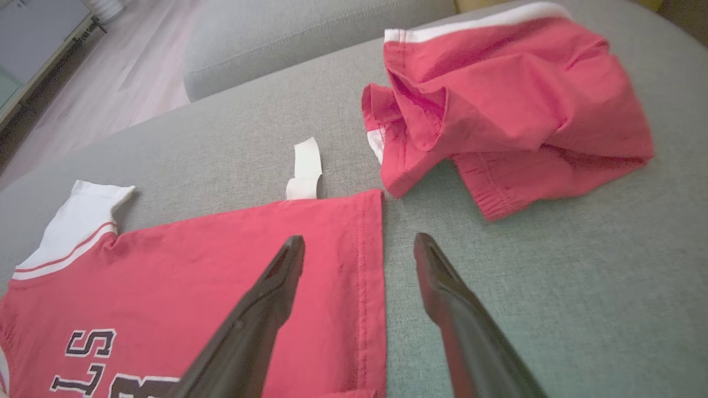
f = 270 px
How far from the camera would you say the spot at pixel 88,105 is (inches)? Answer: about 59.4 inches
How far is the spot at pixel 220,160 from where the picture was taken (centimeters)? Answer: about 27.8 centimeters
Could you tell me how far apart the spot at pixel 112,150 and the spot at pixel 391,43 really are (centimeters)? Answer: about 41.0 centimeters
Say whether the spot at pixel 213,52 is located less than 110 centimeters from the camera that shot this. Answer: yes
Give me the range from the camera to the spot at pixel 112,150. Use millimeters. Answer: about 377 millimeters
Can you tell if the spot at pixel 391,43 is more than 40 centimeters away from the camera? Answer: no
